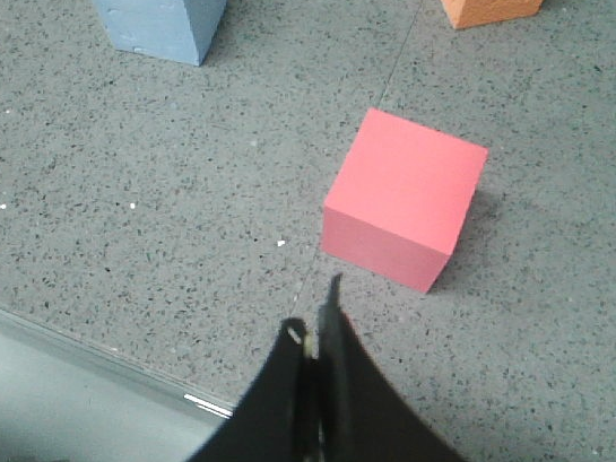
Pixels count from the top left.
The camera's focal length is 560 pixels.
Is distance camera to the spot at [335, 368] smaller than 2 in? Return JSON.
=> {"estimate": false}
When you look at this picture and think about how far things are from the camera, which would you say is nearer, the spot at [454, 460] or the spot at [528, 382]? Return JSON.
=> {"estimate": "spot at [454, 460]"}
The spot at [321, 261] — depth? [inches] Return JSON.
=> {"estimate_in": 12.1}
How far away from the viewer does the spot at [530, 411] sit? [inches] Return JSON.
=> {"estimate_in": 10.9}
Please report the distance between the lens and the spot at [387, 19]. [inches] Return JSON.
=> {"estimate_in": 14.9}
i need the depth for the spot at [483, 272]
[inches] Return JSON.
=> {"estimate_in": 12.0}
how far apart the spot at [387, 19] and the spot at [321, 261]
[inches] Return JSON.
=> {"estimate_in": 7.2}
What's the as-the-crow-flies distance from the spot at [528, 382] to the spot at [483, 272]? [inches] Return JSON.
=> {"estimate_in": 2.3}
